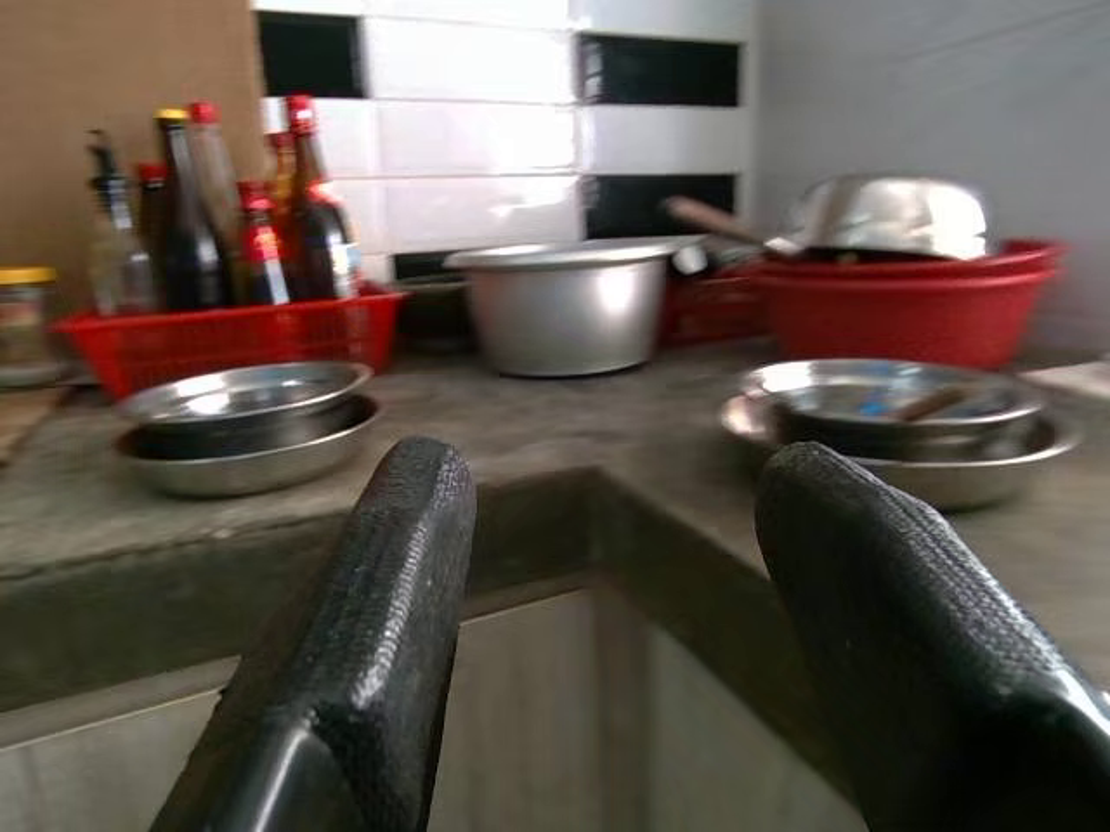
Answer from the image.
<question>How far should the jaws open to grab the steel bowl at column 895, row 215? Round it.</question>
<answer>Probably around 0.07 m.</answer>
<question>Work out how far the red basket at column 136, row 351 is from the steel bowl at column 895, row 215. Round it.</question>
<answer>The distance is about 0.70 m.</answer>
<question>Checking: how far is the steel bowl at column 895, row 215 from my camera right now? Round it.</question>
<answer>0.63 m, roughly.</answer>
